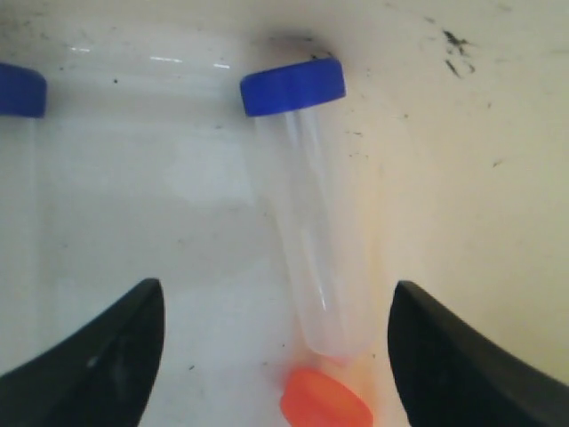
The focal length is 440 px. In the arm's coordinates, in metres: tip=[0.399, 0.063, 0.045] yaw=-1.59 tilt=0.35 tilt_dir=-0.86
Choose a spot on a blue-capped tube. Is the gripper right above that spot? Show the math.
Blue-capped tube: at (307, 258)
Going straight down, the gripper lands at: (248, 265)
Error right in the image ≈ 0.023 m
Error up in the image ≈ 0.001 m
Image right, in the arm's axes = (cos(yaw), sin(yaw)) = (cos(-1.59), sin(-1.59)) = (-0.019, -1.000)
Image up, in the arm's axes = (-sin(yaw), cos(yaw)) = (1.000, -0.019)
Move = error right × image right + error up × image up = 0.023 × (-0.019, -1.000) + 0.001 × (1.000, -0.019) = (0.001, -0.023) m
New position = tip + move = (0.399, 0.063) + (0.001, -0.023) = (0.400, 0.040) m
Length of the move = √(0.001² + (-0.023)²) = 0.023 m
Lined up (within 0.02 m)? 0.023 ≥ 0.02, so no
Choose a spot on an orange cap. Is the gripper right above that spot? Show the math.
Orange cap: at (324, 403)
Going straight down, the gripper lands at: (248, 265)
Error right in the image ≈ 0.024 m
Error up in the image ≈ -0.048 m
Image right, in the arm's axes = (cos(yaw), sin(yaw)) = (cos(-1.59), sin(-1.59)) = (-0.019, -1.000)
Image up, in the arm's axes = (-sin(yaw), cos(yaw)) = (1.000, -0.019)
Move = error right × image right + error up × image up = 0.024 × (-0.019, -1.000) + (-0.048) × (1.000, -0.019) = (-0.048, -0.023) m
New position = tip + move = (0.399, 0.063) + (-0.048, -0.023) = (0.351, 0.040) m
Length of the move = √((-0.048)² + (-0.023)²) = 0.053 m
Lined up (within 0.02 m)? 0.053 ≥ 0.02, so no
